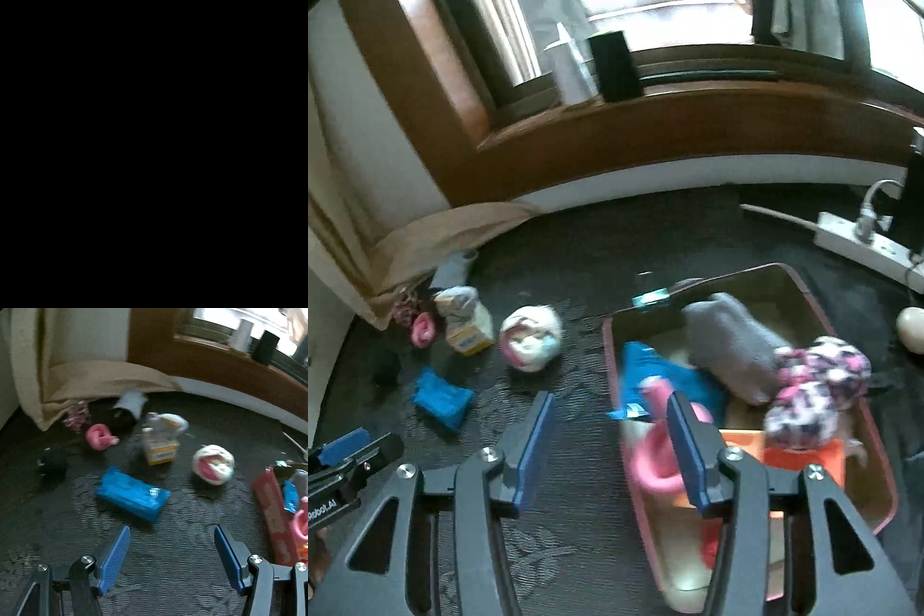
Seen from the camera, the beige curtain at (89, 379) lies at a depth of 34.5 cm.
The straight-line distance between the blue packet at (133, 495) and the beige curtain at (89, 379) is 30.7 cm.
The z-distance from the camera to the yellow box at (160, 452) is 26.0 cm.
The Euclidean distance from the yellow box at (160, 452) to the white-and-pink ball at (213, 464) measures 8.7 cm.
